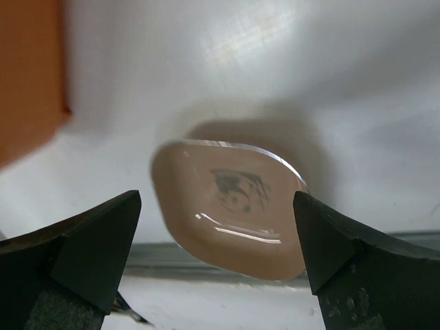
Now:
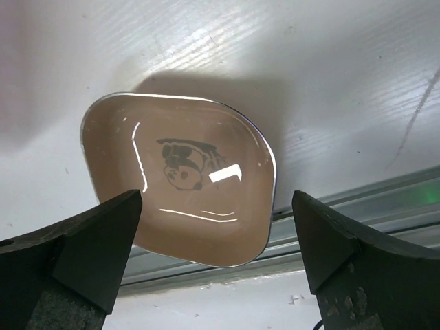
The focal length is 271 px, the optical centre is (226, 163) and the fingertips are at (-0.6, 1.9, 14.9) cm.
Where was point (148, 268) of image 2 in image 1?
[185, 259]
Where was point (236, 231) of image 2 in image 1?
[276, 249]
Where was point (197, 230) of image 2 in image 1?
[242, 244]
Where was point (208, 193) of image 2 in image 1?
[256, 215]
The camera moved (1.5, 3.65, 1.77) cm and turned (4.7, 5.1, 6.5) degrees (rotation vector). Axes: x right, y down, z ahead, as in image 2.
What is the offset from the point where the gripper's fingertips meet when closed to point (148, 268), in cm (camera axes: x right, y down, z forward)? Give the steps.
Match in image 1: (185, 259)
Lens distortion: small
Corrected for the turn = (185, 259) rotated by (-4.7, -5.1, -6.5) degrees = (171, 292)
Parallax in y = 292 - 268 = 24 px
Pixels from centre = 292 - 163 = 129 px
Depth = (focal length * move down - pixels from centre * move ahead) / parallax = (271 * 3.65 - 129 * 1.77) / 24 = (989.15 - 228.33) / 24 = 760.82 / 24 = 31.7 cm
Right of the camera = (x - centre x) * depth / focal length = (148 - 226) * 31.7 / 271 = -9.1 cm
Down from the camera = (y - centre y) * depth / focal length = (268 - 163) * 31.7 / 271 = 12.3 cm
From the fingertips = (right, down, depth) - fingertips = (-9.1, 12.3, 31.7) - (-0.6, 1.9, 14.9) = (-8.5, 10.4, 16.8) cm
Between the fingers? no
